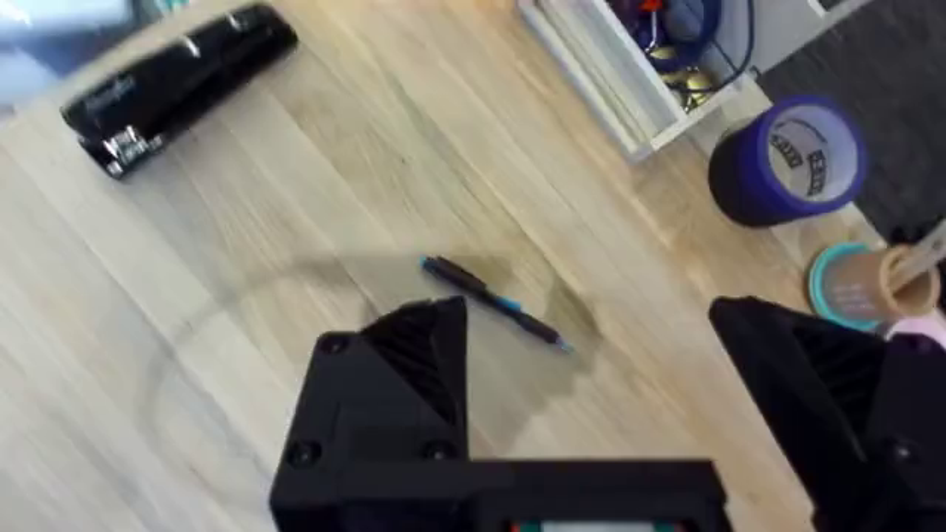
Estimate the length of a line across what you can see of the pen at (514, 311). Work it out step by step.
True span ≈ 13.8 cm
Edge pixels: (425, 258), (567, 343)
Apparent span = √((567 - 425)² + (343 - 258)²) = 165 px
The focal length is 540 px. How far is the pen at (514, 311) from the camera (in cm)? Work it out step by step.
Distance from the camera = focal length × true span / apparent span = 540 × 13.8 / 165 = 45.2 cm
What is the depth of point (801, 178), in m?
0.487
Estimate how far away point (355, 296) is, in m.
0.436
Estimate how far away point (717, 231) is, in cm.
48.8
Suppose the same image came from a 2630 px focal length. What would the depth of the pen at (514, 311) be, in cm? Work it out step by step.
Distance from the camera = focal length × true span / apparent span = 2630 × 13.8 / 165 = 220.0 cm
